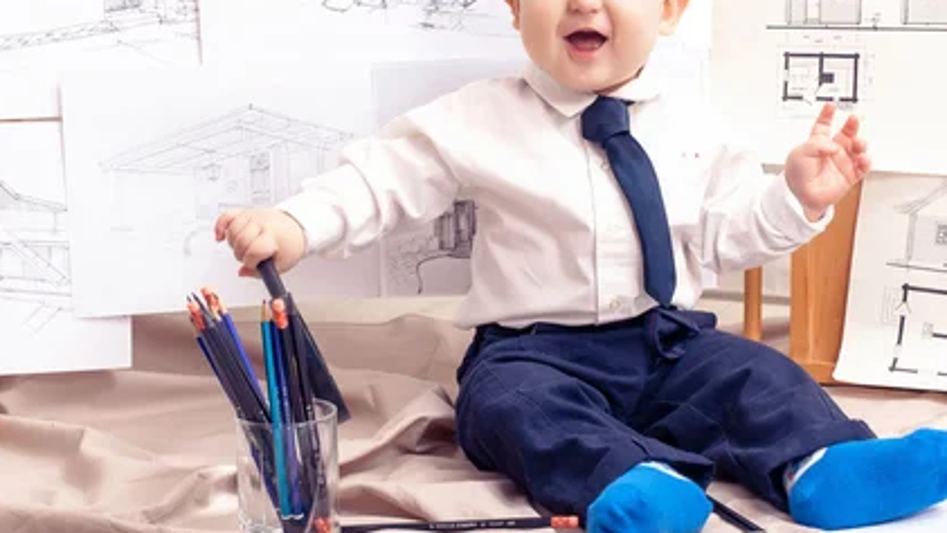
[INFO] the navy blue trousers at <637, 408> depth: 2.0 m.
